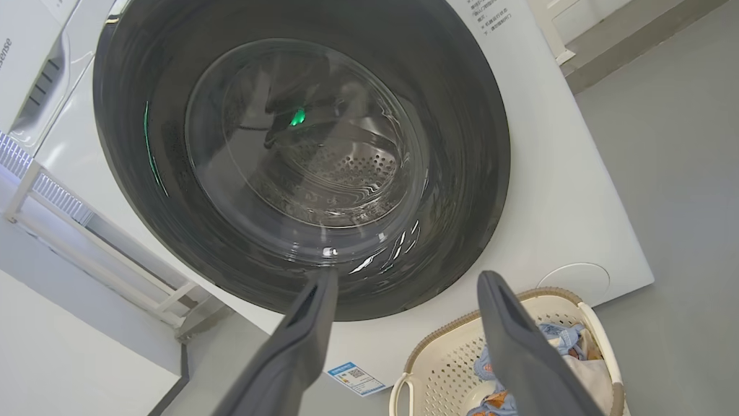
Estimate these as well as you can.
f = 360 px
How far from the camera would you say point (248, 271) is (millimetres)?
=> 517 mm
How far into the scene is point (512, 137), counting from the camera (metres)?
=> 0.387 m
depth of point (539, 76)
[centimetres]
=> 34.9 cm
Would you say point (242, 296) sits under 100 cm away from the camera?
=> yes
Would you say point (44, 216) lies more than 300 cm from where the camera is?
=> no
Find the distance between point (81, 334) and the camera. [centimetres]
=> 138.8 cm
